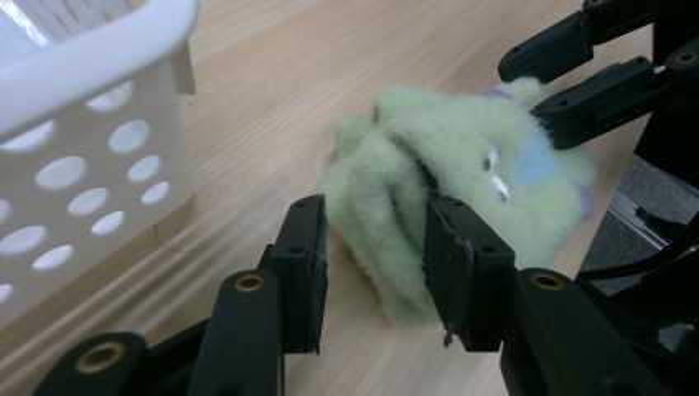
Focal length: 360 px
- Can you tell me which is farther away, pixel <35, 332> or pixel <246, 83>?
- Pixel <246, 83>.
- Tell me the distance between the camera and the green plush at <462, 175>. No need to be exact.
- 9 centimetres.
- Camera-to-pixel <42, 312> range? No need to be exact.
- 11 centimetres.
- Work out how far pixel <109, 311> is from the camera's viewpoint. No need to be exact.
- 11 centimetres.
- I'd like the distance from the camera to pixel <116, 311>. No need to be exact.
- 11 centimetres.
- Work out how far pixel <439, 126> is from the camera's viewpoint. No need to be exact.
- 10 centimetres.
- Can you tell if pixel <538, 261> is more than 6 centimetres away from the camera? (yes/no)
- Yes.
